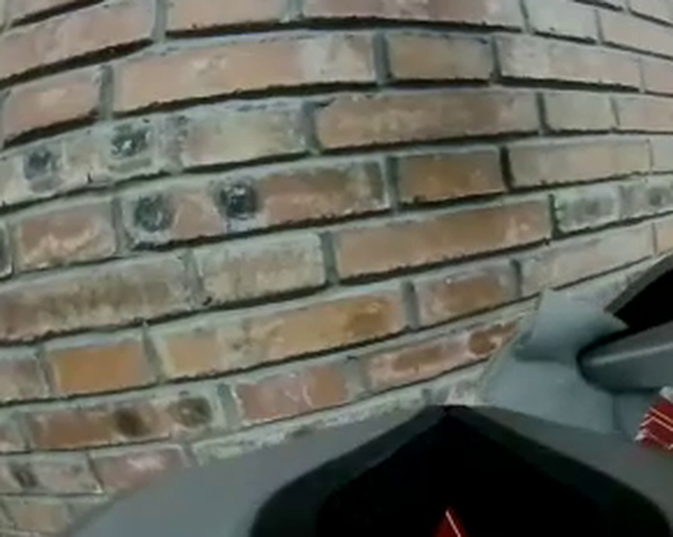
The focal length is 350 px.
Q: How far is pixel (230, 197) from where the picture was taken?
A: 0.299 m
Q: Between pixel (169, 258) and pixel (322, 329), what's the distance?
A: 0.147 m
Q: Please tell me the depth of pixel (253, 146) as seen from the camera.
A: 0.293 m
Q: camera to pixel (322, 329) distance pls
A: 0.325 m
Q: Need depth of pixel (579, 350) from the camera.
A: 0.165 m
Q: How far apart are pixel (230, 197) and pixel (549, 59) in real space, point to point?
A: 0.360 m
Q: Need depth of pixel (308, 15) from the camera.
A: 0.274 m
